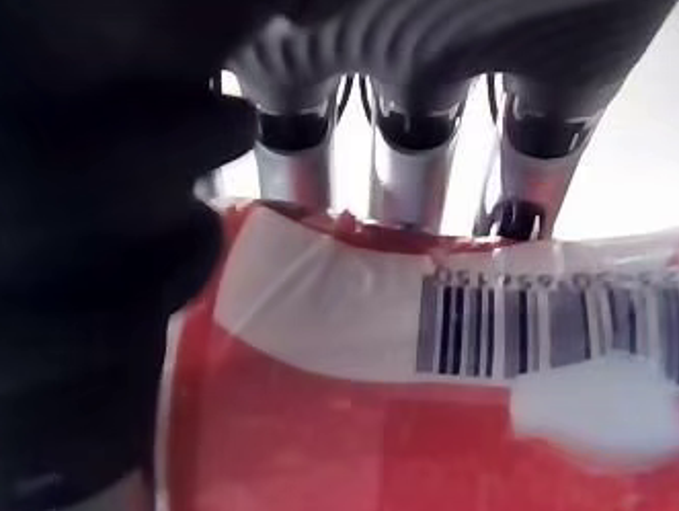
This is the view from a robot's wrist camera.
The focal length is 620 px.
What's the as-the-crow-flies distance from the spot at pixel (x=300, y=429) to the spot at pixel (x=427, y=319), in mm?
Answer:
Around 25 mm
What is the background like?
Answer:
The background is a bright, plain white area.
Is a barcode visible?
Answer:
Yes, there is a barcode visible.
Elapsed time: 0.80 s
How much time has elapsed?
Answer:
0.80 s
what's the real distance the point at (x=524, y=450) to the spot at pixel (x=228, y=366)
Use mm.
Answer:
Around 41 mm
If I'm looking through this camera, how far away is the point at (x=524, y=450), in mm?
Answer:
Around 81 mm
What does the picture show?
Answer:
A close-up of a red and white package with a barcode, with dark and silver finger-like parts behind its top edge and a large black shape on the left.
